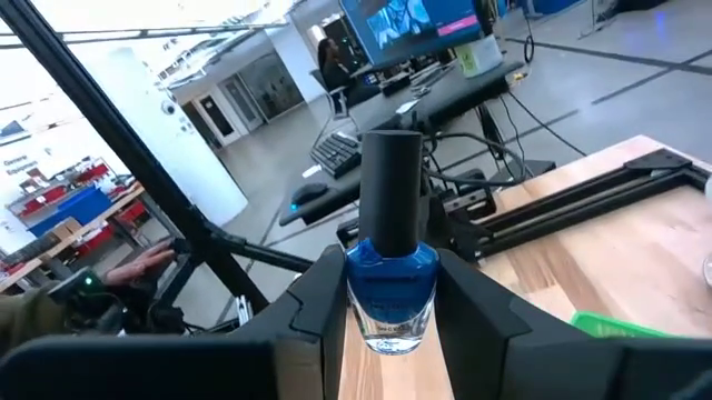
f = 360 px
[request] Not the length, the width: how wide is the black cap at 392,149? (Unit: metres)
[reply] Approximately 0.014 m.
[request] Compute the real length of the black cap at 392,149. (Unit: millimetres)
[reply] I'd say 31 mm.
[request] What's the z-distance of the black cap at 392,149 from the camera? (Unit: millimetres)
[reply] Its depth is about 84 mm.
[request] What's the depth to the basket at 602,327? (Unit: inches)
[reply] Its depth is about 14.1 in.
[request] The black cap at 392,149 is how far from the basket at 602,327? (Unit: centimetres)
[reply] The distance is about 39.1 cm.
